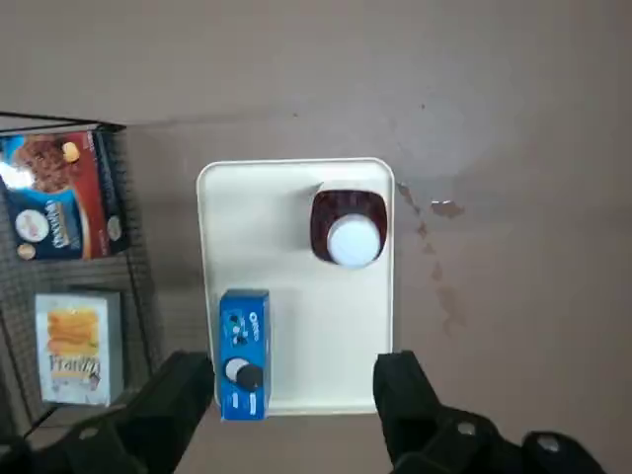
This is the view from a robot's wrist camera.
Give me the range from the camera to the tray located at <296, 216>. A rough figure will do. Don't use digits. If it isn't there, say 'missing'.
Fifty-four centimetres
